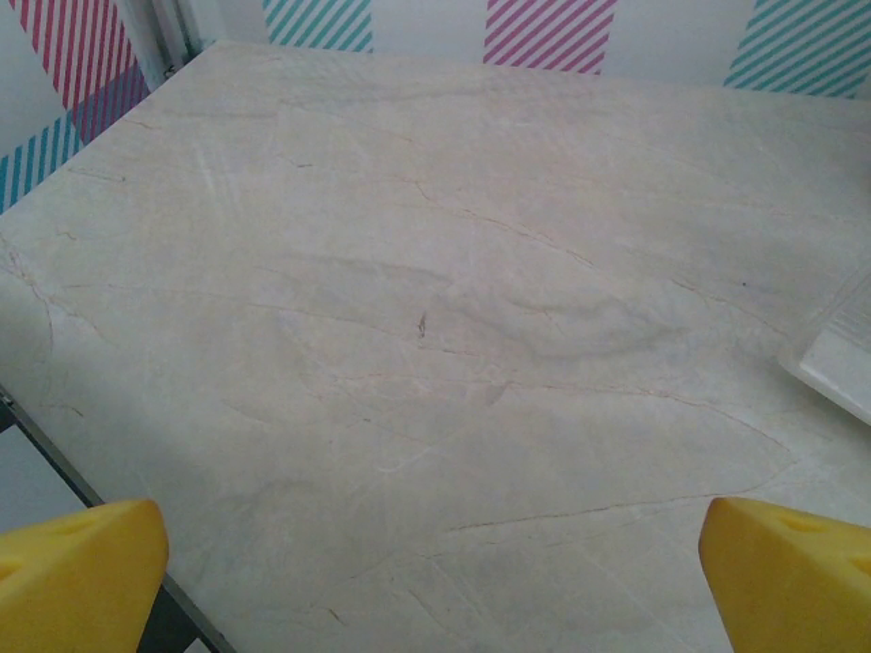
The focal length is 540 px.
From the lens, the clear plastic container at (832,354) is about 0.197 metres away.
